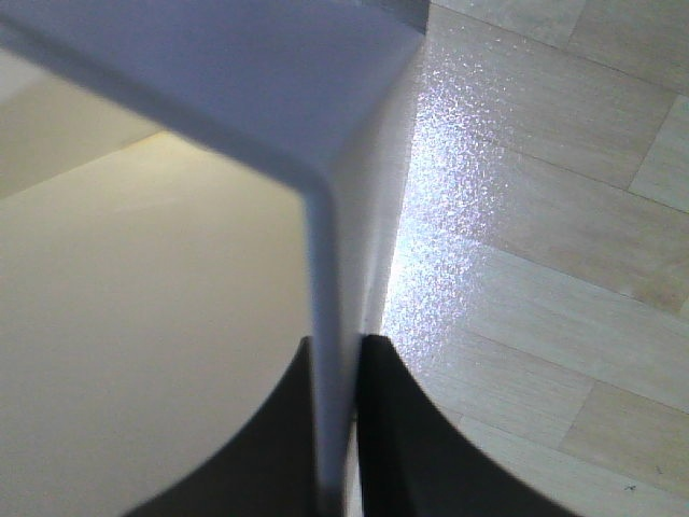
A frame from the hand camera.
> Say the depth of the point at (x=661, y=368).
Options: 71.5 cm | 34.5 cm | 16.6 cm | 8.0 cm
71.5 cm
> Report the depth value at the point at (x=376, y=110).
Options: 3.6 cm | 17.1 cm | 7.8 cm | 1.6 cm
7.8 cm
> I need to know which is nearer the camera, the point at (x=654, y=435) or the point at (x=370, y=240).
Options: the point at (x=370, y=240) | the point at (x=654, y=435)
the point at (x=370, y=240)
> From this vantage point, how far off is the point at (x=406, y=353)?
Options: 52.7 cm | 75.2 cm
75.2 cm
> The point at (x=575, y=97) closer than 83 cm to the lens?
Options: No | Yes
Yes
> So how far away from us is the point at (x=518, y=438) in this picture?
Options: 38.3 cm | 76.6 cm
76.6 cm
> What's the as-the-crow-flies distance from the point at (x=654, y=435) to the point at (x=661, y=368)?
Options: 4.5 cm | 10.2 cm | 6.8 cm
10.2 cm
